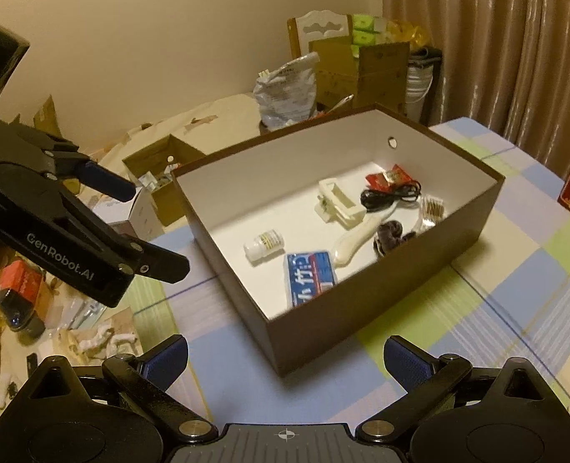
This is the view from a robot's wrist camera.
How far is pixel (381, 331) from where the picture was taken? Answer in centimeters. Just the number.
31.9

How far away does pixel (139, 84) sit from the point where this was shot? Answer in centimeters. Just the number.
140.2

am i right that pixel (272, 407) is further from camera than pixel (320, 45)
Nope.

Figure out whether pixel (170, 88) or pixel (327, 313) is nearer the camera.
pixel (327, 313)

